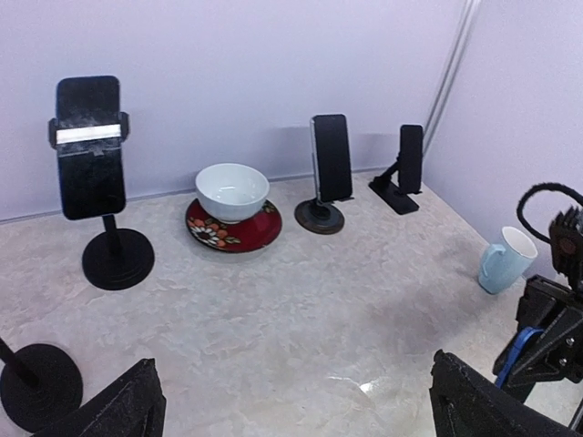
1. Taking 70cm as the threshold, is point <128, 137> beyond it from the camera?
No
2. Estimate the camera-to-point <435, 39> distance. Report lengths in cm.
Point <435, 39> sits about 64.0cm away.
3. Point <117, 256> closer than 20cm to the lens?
No
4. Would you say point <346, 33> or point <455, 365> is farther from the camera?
Point <346, 33> is the more distant one.
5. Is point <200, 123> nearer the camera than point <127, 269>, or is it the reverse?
Point <127, 269>.
